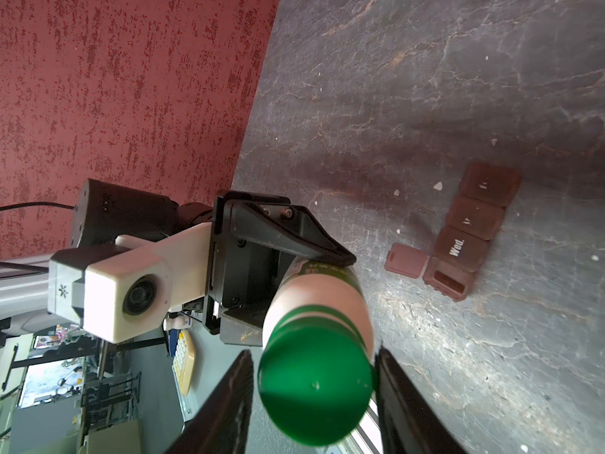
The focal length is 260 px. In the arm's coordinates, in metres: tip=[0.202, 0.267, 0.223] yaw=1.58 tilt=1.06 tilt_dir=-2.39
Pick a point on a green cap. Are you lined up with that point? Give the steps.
Green cap: pixel (315, 369)
Where the gripper would land if it went straight down: (307, 366)
Error right in the image ≈ 0.012 m
Error up in the image ≈ 0.003 m
Image right, in the arm's axes = (cos(yaw), sin(yaw)) = (cos(1.58), sin(1.58)) = (-0.009, 1.000)
Image up, in the arm's axes = (-sin(yaw), cos(yaw)) = (-1.000, -0.009)
Move = error right × image right + error up × image up = 0.012 × (-0.009, 1.000) + 0.003 × (-1.000, -0.009) = (-0.003, 0.012) m
Goal = tip + move = (0.202, 0.267) + (-0.003, 0.012) = (0.199, 0.279) m
Length of the move = √((-0.003)² + 0.012²) = 0.012 m
Lined up (within 0.02 m)? 0.012 < 0.02, so yes
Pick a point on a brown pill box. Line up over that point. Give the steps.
Brown pill box: pixel (474, 216)
Where the gripper would land if it went straight down: (307, 366)
Error right in the image ≈ 0.007 m
Error up in the image ≈ 0.081 m
Image right, in the arm's axes = (cos(yaw), sin(yaw)) = (cos(1.58), sin(1.58)) = (-0.009, 1.000)
Image up, in the arm's axes = (-sin(yaw), cos(yaw)) = (-1.000, -0.009)
Move = error right × image right + error up × image up = 0.007 × (-0.009, 1.000) + 0.081 × (-1.000, -0.009) = (-0.081, 0.006) m
Goal = tip + move = (0.202, 0.267) + (-0.081, 0.006) = (0.121, 0.273) m
Length of the move = √((-0.081)² + 0.006²) = 0.081 m
Lined up already (within 0.02 m)? 0.081 ≥ 0.02, so no
